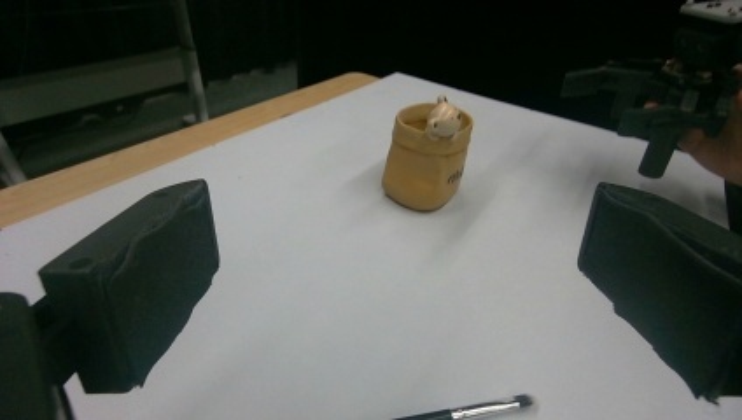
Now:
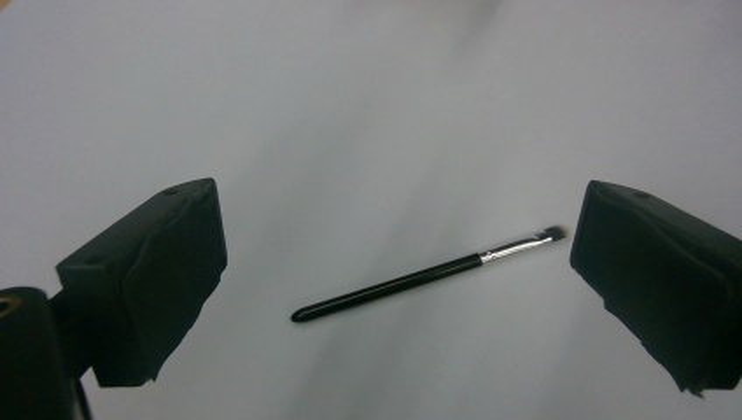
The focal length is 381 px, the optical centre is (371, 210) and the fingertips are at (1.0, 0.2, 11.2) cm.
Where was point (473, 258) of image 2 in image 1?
[446, 412]
